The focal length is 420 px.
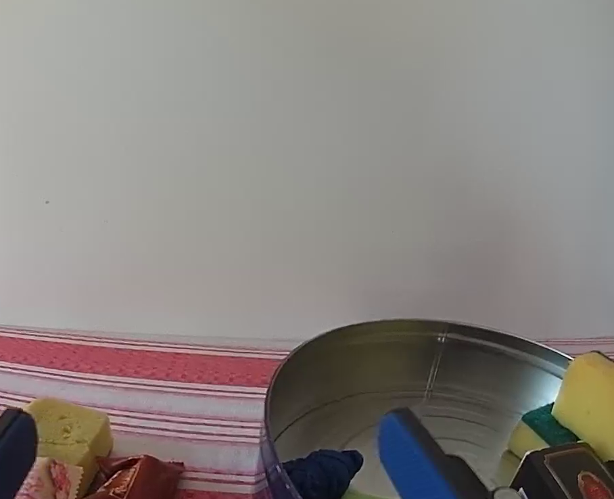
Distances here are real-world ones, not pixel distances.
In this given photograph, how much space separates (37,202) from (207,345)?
0.657ft

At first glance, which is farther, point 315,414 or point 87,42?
point 87,42

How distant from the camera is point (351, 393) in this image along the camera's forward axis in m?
0.270

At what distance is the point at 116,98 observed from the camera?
30.3cm

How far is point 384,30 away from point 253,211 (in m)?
0.203

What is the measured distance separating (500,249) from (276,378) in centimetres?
30.6

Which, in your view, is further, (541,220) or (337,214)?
(541,220)

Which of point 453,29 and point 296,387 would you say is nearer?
point 296,387

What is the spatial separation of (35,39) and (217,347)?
324mm

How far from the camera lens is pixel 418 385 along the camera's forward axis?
0.966ft

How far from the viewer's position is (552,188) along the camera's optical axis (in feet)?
1.311

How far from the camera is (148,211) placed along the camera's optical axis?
0.331 metres

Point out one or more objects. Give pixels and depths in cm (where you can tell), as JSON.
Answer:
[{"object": "dark red packet", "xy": [130, 497], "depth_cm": 14.2}, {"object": "yellow sponge", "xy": [73, 430], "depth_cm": 17.3}, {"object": "dark blue yarn ball", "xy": [323, 474], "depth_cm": 18.0}, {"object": "yellow-green sponge", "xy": [597, 413]}, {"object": "black box", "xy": [583, 487]}]

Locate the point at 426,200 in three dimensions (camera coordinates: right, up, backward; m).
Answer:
(0.112, 0.046, -0.374)

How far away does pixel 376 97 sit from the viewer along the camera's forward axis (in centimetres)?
34.4

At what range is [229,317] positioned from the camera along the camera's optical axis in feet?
1.200

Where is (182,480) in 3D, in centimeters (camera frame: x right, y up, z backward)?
(-6.1, -12.1, -18.7)

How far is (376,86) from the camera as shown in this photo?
341 millimetres
